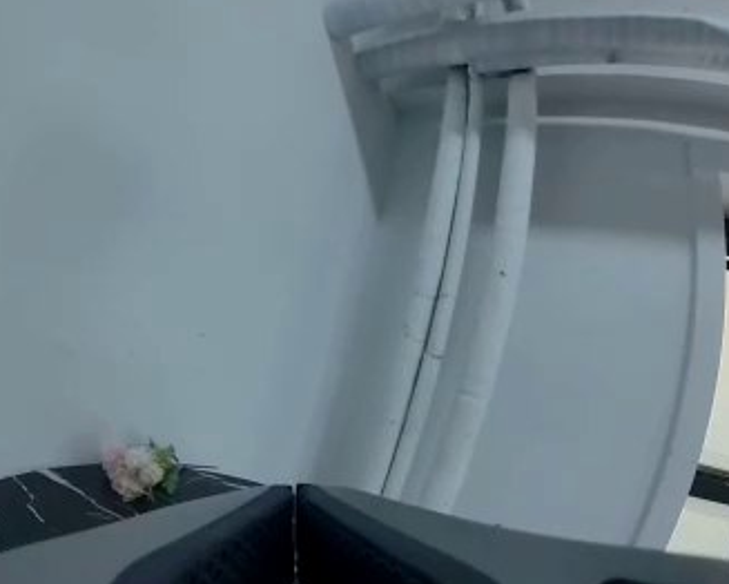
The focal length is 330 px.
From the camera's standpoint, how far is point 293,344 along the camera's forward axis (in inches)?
38.94

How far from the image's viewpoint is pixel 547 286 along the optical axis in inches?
41.80

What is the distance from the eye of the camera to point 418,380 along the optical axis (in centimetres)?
91.0

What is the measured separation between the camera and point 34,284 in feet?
1.255

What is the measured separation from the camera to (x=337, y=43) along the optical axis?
1.036 meters

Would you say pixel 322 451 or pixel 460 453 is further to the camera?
pixel 322 451

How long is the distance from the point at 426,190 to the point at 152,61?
3.343 ft

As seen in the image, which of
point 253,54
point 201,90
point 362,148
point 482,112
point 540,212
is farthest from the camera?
point 362,148

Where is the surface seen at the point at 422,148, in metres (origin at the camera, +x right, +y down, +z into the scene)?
(0.248, -0.590, 1.368)

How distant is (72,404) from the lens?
442 mm

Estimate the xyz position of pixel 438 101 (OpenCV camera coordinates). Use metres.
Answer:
(0.325, -0.791, 1.344)

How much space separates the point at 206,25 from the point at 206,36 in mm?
28

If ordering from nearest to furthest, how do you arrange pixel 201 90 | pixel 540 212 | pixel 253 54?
pixel 201 90 → pixel 253 54 → pixel 540 212

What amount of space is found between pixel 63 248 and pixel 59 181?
0.114 meters

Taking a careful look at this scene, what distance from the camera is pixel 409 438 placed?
0.877m

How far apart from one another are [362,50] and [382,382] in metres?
1.213

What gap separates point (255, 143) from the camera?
780 millimetres

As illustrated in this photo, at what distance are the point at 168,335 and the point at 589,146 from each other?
1.448m

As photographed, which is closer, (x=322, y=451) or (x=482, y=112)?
(x=482, y=112)

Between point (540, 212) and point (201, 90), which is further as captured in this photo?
point (540, 212)

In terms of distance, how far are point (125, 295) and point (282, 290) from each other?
444mm

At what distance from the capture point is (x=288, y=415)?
1007 millimetres

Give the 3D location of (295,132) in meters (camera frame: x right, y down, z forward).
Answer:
(-0.182, -0.455, 0.902)
